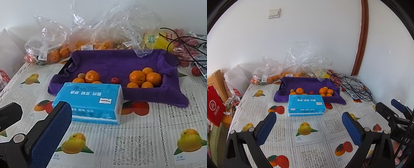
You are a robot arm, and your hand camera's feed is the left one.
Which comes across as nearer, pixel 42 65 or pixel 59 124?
pixel 59 124

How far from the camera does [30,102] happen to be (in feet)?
1.635

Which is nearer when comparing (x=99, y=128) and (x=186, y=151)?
(x=186, y=151)

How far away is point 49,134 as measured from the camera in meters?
0.092

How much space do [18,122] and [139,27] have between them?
0.465 m

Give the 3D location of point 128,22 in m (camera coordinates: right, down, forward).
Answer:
(0.064, -0.163, 0.426)

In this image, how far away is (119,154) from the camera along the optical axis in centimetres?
32.1

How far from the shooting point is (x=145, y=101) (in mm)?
419

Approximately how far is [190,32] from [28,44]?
641 mm

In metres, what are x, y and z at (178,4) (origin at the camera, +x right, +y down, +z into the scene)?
(0.292, -0.317, 0.570)

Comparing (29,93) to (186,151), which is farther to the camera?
(29,93)

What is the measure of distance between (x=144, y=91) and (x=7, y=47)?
665mm

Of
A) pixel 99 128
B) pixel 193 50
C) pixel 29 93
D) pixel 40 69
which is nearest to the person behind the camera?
pixel 99 128

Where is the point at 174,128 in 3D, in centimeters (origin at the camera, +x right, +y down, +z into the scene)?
(15.0, 10.4, 34.1)

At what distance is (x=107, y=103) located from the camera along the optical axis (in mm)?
364

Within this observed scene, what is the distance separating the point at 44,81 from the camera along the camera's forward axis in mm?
576

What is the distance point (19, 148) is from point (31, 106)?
17.63 inches

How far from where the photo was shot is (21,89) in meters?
0.562

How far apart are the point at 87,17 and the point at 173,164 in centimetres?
41.6

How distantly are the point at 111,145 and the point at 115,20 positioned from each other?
14.91 inches

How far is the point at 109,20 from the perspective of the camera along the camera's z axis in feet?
1.739

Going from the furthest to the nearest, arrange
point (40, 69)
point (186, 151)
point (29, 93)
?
point (40, 69) > point (29, 93) > point (186, 151)

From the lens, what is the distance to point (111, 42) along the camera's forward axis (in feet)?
2.025
